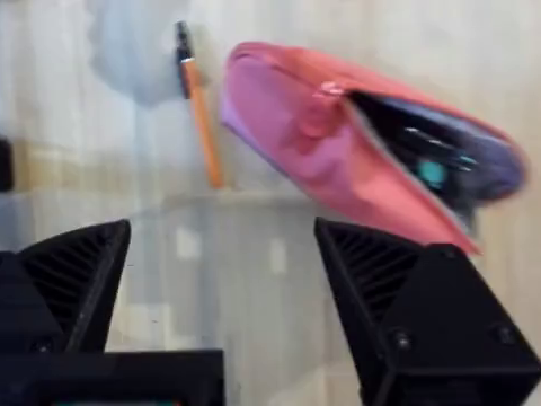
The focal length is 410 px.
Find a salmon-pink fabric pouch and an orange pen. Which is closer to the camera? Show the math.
Salmon-pink fabric pouch: at (294, 111), depth: about 29.1 cm
Orange pen: at (188, 72), depth: about 35.4 cm
Depths: 29.1 < 35.4
Closer: salmon-pink fabric pouch
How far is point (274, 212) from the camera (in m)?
0.367
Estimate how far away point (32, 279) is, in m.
0.159
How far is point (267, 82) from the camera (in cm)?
29.4
